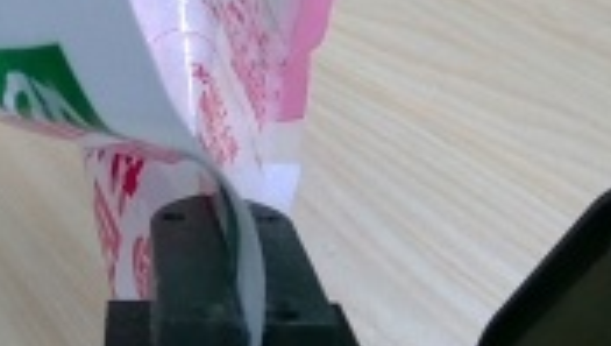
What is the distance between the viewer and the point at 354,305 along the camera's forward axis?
300mm

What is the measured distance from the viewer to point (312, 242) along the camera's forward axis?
32.1 centimetres

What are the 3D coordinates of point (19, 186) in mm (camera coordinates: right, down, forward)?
(-135, 6, 341)

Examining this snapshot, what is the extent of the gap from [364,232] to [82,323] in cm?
12.2

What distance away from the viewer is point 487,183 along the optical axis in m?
0.341

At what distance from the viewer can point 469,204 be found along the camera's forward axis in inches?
13.17

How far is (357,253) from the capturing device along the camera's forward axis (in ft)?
1.040

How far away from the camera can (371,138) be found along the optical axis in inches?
14.16

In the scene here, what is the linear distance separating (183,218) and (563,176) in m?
0.265

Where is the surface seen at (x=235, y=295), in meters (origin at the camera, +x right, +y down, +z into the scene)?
(-0.008, 0.014, 0.086)

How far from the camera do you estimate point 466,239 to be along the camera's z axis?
32.2cm

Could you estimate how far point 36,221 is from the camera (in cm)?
32.8

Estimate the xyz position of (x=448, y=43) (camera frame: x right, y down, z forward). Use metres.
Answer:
(0.068, -0.064, 0.402)

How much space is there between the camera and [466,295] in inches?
11.99

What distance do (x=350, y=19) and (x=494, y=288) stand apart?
0.173 meters

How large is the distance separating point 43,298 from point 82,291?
0.054ft
